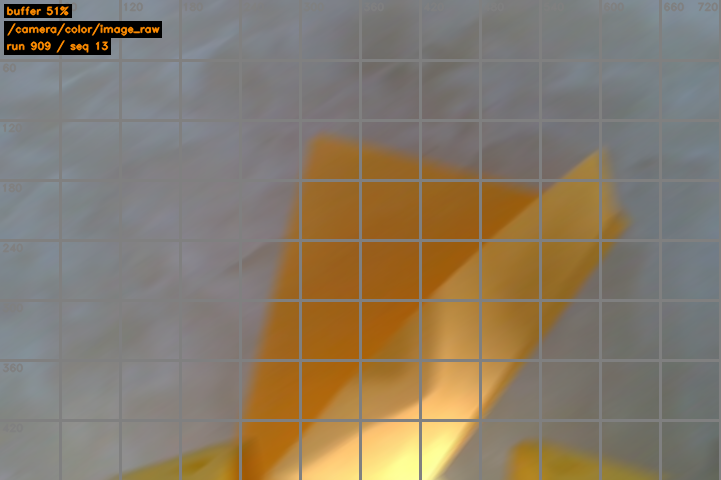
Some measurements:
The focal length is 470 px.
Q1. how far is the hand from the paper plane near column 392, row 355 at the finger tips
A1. About 0.9 inches.

